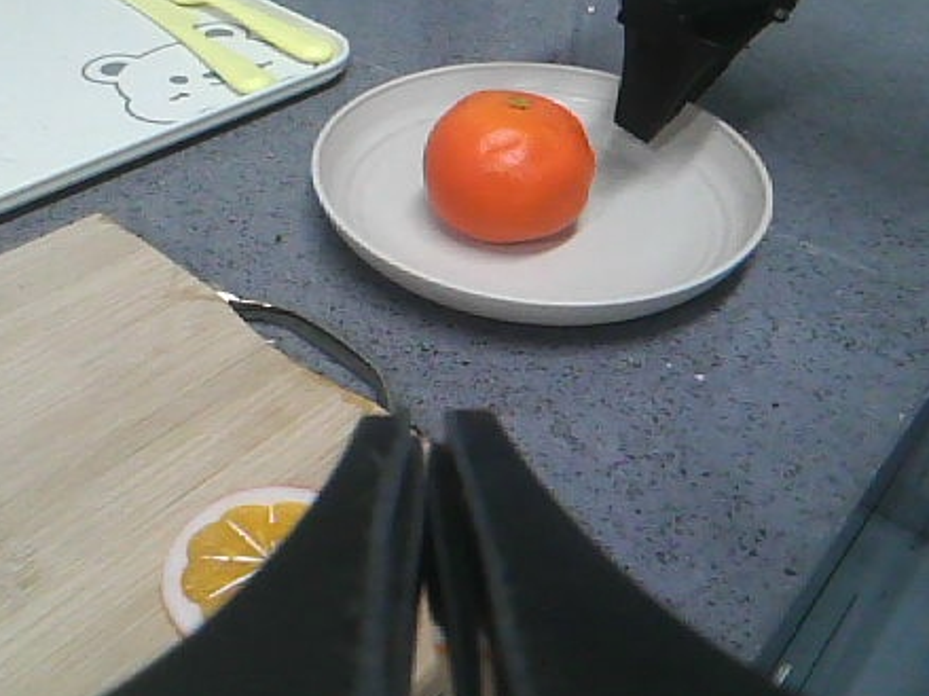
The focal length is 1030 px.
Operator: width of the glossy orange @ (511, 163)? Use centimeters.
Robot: ~7.2 centimeters
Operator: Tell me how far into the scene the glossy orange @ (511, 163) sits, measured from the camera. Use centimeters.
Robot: ~41.5 centimeters
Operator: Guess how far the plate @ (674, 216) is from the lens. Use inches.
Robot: ~18.4 inches
